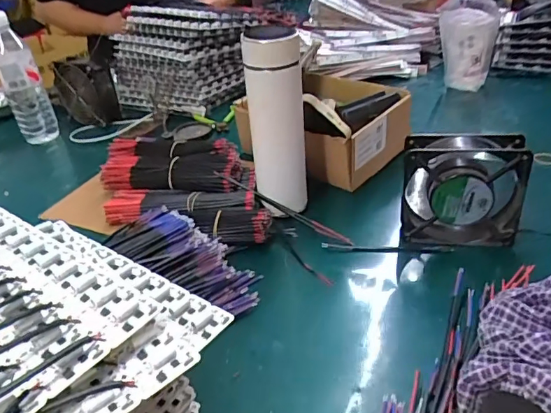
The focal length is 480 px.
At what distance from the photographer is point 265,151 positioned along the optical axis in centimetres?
57.4

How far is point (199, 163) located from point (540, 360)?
1.497ft

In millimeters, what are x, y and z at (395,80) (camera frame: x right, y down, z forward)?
(261, -275, 1045)

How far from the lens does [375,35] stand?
1.074 meters

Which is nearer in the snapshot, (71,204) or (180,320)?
(180,320)

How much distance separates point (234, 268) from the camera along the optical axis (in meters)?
0.518

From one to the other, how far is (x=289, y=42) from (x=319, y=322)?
284mm

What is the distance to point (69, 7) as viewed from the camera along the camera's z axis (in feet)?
4.383

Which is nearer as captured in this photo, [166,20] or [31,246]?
[31,246]

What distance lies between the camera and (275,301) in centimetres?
48.6

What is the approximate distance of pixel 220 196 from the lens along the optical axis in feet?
1.974

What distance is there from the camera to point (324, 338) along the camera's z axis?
0.441 meters

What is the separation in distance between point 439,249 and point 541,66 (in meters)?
0.662

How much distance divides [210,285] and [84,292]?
0.720 ft

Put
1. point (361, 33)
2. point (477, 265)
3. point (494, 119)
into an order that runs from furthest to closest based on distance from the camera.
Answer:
1. point (361, 33)
2. point (494, 119)
3. point (477, 265)

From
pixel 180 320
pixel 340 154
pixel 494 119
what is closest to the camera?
pixel 180 320

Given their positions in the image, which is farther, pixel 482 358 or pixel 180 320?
pixel 482 358

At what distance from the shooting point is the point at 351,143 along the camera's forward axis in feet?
1.996

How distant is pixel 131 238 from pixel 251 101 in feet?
0.666

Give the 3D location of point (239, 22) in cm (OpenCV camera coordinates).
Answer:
(-7.0, -35.5, 92.0)

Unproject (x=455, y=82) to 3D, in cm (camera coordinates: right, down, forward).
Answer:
(34.7, -24.0, 92.6)

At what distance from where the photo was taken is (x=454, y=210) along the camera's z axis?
51.5 centimetres

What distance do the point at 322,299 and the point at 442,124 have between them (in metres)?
0.523
